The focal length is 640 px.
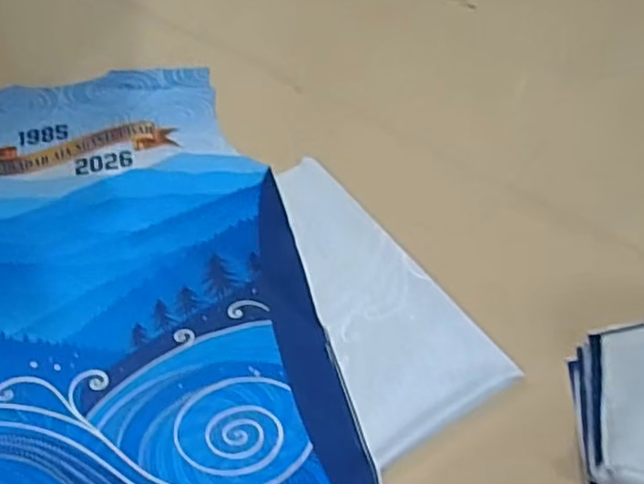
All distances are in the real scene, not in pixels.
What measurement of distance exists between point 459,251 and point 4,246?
720 millimetres

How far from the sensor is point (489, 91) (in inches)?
50.37

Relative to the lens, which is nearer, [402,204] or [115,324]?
[115,324]

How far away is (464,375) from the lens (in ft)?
2.564

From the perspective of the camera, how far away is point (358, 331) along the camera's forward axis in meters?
0.815

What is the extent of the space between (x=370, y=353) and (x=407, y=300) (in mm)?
94

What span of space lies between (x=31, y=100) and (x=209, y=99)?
1.001ft

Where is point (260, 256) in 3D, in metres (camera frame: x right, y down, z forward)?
(-0.086, 0.021, 0.874)

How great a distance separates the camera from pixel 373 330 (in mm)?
818

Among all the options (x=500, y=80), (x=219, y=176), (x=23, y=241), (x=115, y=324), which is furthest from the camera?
(x=500, y=80)

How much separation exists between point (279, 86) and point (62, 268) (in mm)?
550

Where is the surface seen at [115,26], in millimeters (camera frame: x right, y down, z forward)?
(-414, -425, 1265)

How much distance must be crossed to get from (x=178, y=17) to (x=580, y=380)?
978 mm

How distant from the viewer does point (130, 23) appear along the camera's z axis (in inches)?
50.08

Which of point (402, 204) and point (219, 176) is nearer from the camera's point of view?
point (219, 176)

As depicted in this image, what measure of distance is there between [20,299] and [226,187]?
340 mm

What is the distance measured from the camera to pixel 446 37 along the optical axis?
1266mm

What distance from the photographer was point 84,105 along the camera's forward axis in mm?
1060

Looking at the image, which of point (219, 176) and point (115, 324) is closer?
point (115, 324)

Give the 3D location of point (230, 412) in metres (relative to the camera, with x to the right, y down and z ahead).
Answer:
(-0.108, 0.201, 0.731)

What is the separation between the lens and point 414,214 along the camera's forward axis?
1129 mm

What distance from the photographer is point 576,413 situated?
30.48 inches

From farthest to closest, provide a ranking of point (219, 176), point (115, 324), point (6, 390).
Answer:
point (219, 176), point (115, 324), point (6, 390)
